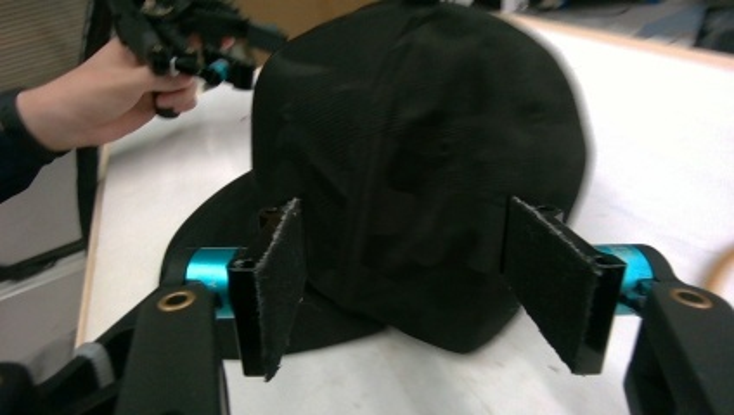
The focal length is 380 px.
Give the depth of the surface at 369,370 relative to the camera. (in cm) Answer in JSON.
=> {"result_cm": 16.4}
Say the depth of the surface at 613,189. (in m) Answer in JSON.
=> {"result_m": 0.218}
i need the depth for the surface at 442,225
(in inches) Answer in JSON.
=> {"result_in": 5.6}
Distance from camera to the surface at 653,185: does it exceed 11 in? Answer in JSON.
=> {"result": false}
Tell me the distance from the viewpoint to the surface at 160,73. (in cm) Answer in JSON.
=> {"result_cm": 28.0}
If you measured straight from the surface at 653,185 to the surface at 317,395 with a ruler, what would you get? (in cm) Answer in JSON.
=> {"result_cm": 21.5}
